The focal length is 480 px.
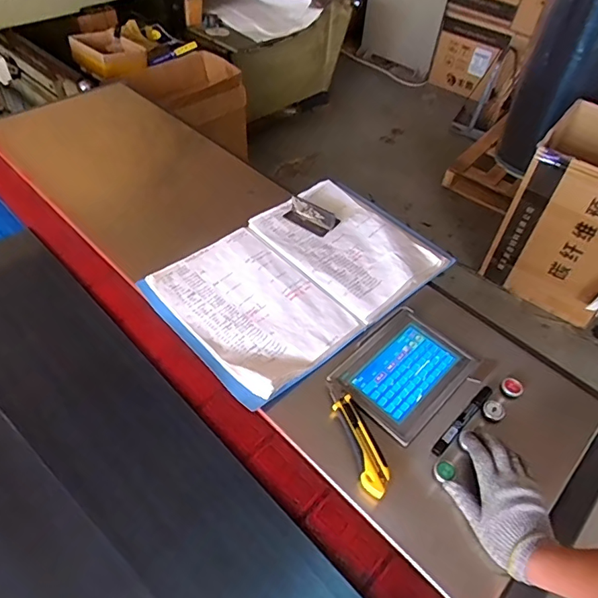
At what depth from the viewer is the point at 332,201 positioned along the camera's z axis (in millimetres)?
932

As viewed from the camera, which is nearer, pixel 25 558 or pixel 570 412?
pixel 25 558

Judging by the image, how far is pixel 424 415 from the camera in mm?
671

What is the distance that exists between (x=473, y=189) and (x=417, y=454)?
2.02 metres

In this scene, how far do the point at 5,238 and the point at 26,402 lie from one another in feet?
1.13

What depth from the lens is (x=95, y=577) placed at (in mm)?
517

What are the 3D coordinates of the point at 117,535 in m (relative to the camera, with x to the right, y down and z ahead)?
(-0.205, 0.268, 0.548)

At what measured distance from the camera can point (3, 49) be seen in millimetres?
1622

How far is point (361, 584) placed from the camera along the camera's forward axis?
1.788ft

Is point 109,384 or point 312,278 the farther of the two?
point 312,278

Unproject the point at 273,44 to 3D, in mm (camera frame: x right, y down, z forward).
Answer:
(-110, -1115, 2063)

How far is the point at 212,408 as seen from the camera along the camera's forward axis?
656 mm

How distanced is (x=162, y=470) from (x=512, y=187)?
7.398 ft

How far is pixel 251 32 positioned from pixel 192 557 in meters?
2.11

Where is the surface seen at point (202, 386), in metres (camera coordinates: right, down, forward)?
(-0.136, 0.122, 0.677)

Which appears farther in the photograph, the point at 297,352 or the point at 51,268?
the point at 51,268

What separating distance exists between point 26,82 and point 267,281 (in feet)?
5.05

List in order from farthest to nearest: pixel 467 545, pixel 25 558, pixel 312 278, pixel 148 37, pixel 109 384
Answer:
pixel 148 37 > pixel 312 278 > pixel 109 384 > pixel 467 545 > pixel 25 558

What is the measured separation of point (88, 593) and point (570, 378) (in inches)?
28.28

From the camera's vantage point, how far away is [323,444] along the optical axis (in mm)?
632

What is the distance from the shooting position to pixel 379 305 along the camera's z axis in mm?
775

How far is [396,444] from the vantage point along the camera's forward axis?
0.64m

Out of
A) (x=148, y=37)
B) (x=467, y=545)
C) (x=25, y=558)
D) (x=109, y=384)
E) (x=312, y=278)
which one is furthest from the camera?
(x=148, y=37)
